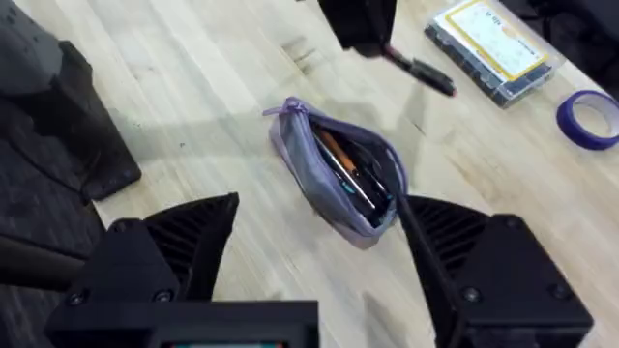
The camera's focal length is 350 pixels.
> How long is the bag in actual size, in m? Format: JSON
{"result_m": 0.208}
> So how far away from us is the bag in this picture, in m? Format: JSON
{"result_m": 0.451}
